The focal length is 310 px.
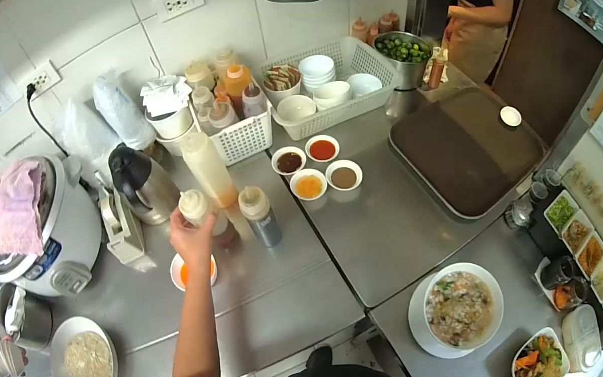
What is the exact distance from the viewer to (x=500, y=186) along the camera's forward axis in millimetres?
712

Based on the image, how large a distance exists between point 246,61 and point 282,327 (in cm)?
70.4

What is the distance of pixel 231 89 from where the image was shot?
733 millimetres

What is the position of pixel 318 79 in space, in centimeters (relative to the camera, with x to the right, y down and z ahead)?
(5.0, -31.7, 86.4)

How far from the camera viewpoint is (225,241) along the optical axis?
707 millimetres

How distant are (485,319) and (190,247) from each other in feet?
1.90

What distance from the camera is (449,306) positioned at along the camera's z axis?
52.6 cm

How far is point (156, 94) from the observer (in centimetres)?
70.2

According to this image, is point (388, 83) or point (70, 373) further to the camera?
point (388, 83)

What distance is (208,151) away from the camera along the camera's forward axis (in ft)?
1.99

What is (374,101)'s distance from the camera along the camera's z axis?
0.85m

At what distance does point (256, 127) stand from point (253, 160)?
117mm

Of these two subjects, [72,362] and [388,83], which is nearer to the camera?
[72,362]

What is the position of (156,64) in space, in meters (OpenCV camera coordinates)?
(-0.373, -0.320, 0.692)

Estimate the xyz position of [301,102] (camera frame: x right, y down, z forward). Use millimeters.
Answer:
(0, -244, 856)

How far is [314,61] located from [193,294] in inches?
27.82

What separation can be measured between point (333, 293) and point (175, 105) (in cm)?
59.1

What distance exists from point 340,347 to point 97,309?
3.418 ft

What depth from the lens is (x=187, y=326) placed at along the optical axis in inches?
17.15

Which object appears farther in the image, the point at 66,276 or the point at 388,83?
the point at 388,83

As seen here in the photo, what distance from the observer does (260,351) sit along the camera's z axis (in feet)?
1.96
